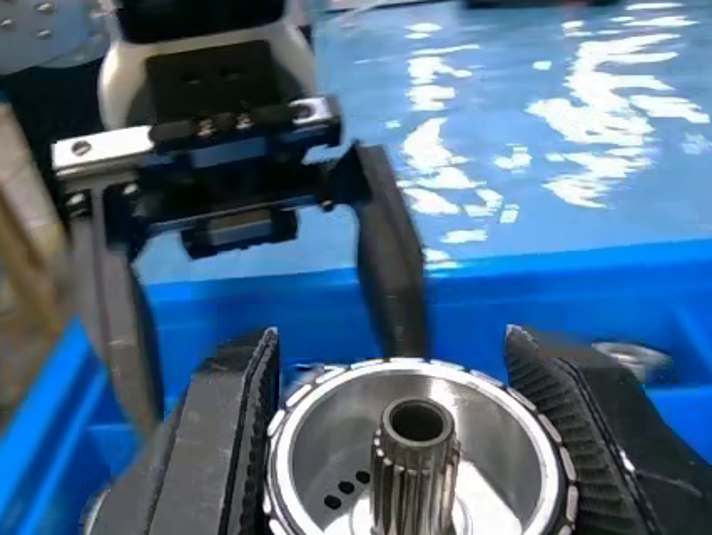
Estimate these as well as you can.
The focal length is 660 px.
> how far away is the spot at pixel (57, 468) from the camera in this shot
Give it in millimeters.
206
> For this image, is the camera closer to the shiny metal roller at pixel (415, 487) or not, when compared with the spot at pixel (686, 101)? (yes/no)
Yes.
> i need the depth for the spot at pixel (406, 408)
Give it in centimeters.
7.3
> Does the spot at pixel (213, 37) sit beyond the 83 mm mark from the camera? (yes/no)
Yes.
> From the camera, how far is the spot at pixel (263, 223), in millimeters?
191
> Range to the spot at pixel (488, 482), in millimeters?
79
